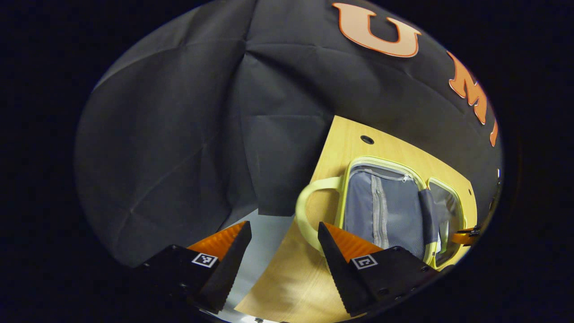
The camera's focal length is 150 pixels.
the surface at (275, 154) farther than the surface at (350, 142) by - 10 inches
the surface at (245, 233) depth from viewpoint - 5 inches
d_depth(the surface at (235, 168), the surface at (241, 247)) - 23 inches
